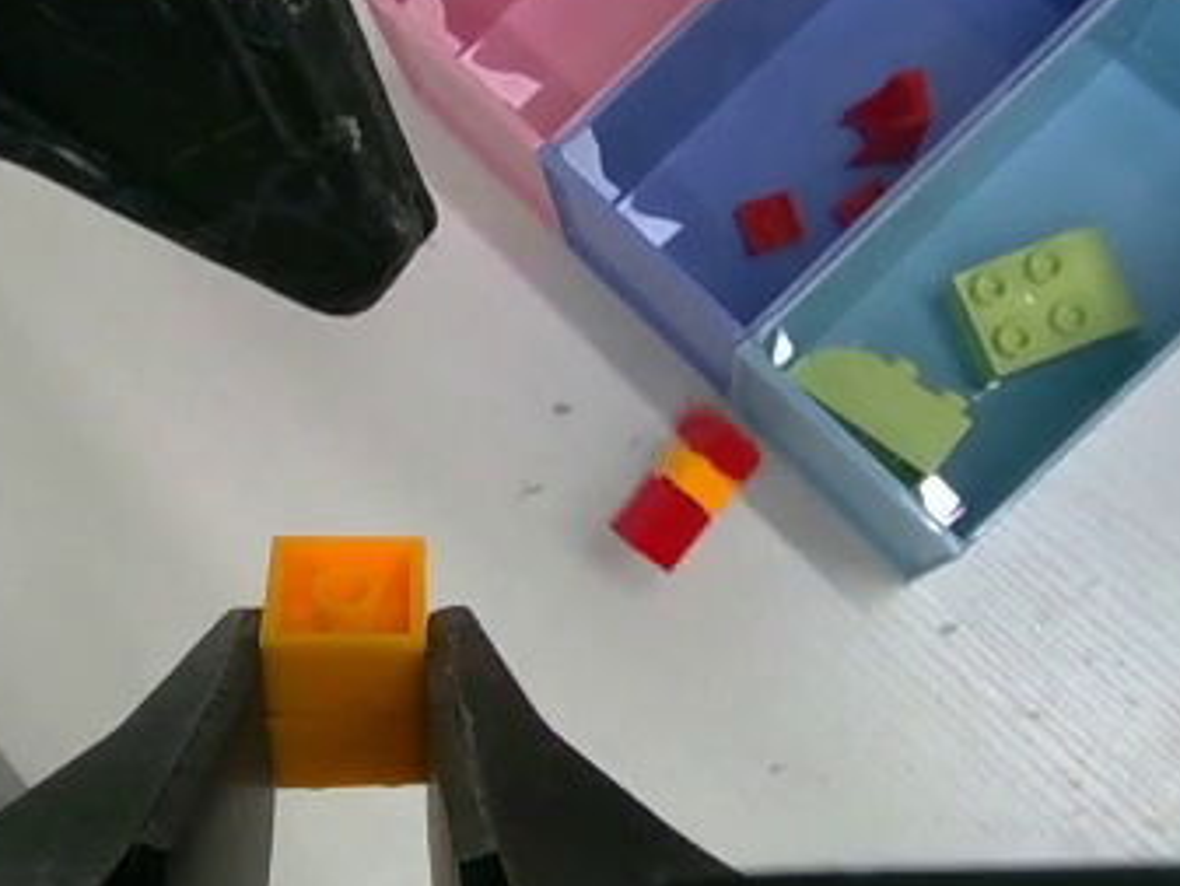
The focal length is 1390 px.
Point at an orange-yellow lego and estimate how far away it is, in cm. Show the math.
Location: (344, 607)
Edge pixels: (344, 541), (344, 786)
Span in the image = 786 - 541 = 245 px
Physical span ≈ 2.5 cm
Depth = focal length * physical span / span in the image = 1390 * 2.5 / 245 = 14.2 cm
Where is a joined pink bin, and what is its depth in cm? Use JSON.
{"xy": [523, 5], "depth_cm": 45.2}
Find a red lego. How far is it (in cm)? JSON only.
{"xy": [891, 117], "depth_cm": 39.7}
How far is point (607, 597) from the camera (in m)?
0.417
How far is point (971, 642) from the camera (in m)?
0.393
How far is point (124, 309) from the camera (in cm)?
46.6
